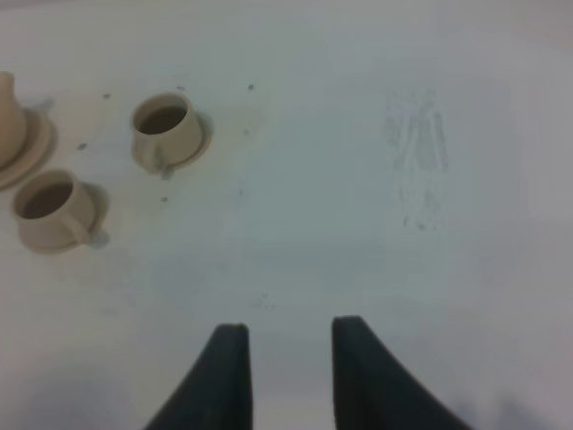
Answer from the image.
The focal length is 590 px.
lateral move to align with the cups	left: 18 centimeters
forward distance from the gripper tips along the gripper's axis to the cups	35 centimeters
